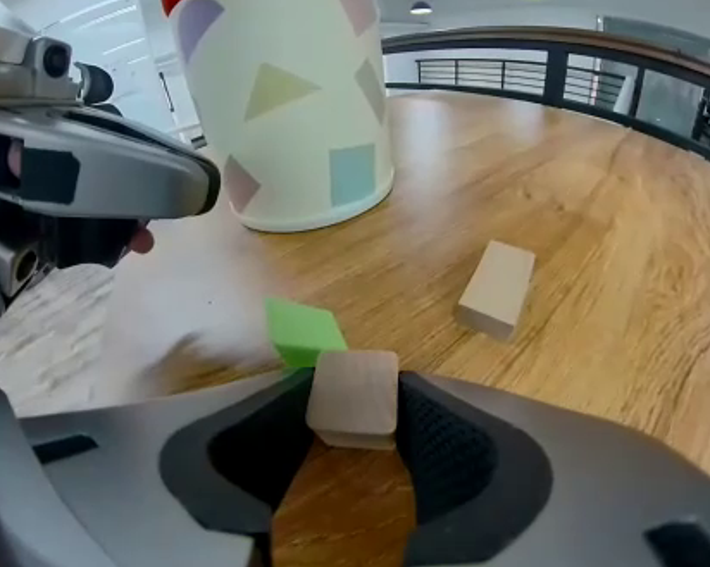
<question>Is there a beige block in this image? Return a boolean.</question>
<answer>true</answer>
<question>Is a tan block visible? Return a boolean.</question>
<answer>true</answer>
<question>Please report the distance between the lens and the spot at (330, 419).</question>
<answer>0.093 m</answer>
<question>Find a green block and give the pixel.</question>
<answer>(304, 330)</answer>
